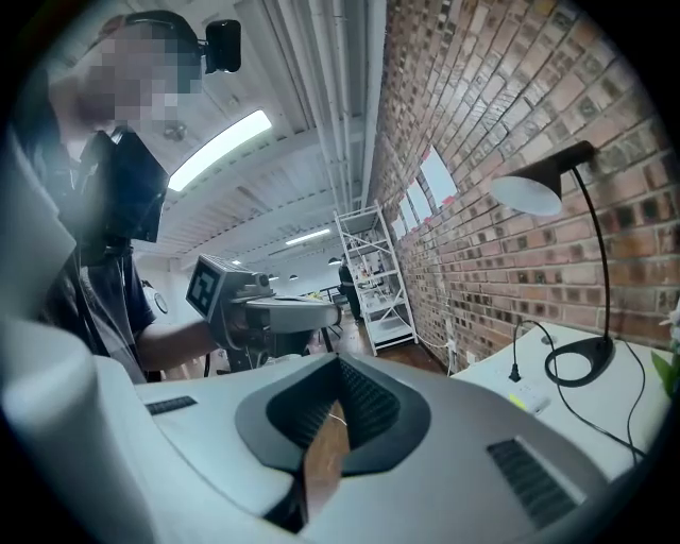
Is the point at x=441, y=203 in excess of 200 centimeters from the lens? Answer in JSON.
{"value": false}
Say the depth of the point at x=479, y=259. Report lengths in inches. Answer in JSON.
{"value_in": 24.1}
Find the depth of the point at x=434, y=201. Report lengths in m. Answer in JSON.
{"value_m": 0.851}
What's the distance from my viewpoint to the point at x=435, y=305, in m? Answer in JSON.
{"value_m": 1.210}
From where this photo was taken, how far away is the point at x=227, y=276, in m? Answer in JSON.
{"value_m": 0.154}
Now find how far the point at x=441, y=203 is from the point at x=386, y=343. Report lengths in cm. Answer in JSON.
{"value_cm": 174.6}
